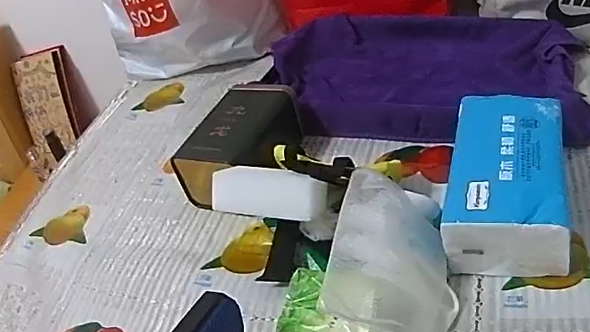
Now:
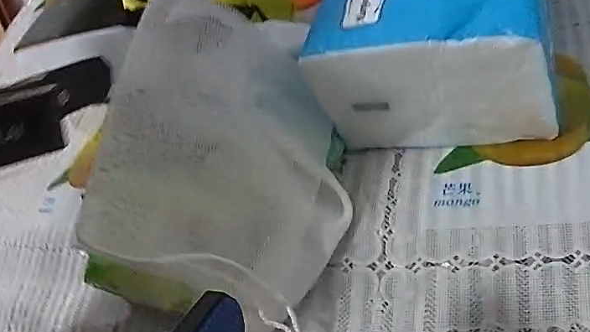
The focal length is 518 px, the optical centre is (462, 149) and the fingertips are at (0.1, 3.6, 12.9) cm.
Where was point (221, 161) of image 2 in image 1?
[393, 274]
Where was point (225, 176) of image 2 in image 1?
[395, 283]
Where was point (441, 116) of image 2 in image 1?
[507, 259]
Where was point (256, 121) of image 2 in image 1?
[411, 254]
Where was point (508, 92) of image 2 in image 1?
[546, 251]
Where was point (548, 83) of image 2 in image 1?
[568, 248]
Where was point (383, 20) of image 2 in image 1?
[489, 209]
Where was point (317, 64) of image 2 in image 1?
[450, 228]
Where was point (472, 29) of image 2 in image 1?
[535, 219]
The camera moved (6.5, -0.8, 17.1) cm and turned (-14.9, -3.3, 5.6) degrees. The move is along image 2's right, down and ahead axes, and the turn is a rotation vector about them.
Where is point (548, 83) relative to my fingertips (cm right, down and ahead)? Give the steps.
In image 1: (568, 248)
Lens distortion: small
Without the rotation = (568, 248) rotated by (14.9, 3.3, -5.6) degrees = (601, 100)
Disparity in x = 601 - 548 = 53 px
Pixels from centre = 601 - 462 = 139 px
Depth = (focal length × move right - pixels from centre × move ahead) / disparity = (518 × 6.5 - 139 × 17.1) / 53 = (3367 - 2376.9) / 53 = 990.1 / 53 = 18.7 cm
Right of the camera = (x - centre x) × depth / focal length = (548 - 462) × 18.7 / 518 = 3.1 cm
Down from the camera = (y - centre y) × depth / focal length = (83 - 149) × 18.7 / 518 = -2.4 cm
Offset = (right, down, depth) - fingertips = (3.1, -2.4, 18.7) - (0.1, 3.6, 12.9) = (3.0, -6.0, 5.8) cm
Between the fingers? no
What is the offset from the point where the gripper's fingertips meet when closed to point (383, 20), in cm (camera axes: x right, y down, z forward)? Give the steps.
In image 1: (489, 209)
Lens distortion: small
Without the rotation = (489, 209) rotated by (14.9, 3.3, -5.6) degrees = (518, 69)
Disparity in x = 518 - 383 = 135 px
Pixels from centre = 518 - 462 = 56 px
Depth = (focal length × move right - pixels from centre × move ahead) / disparity = (518 × 6.5 - 56 × 17.1) / 135 = (3367 - 957.6) / 135 = 2409.4 / 135 = 17.8 cm
Right of the camera ≈ -2.8 cm
Down from the camera ≈ -4.6 cm
Offset = (right, down, depth) - fingertips = (-2.8, -4.6, 17.8) - (0.1, 3.6, 12.9) = (-2.9, -8.2, 4.9) cm
Between the fingers? no
